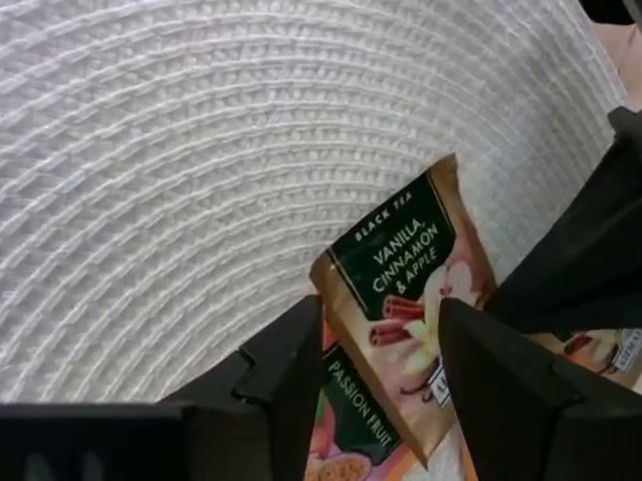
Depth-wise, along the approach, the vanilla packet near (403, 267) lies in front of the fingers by 2.6cm.
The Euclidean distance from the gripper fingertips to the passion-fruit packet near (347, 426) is 4.1cm.
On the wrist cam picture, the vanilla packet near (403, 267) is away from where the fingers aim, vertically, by 0.3cm up.
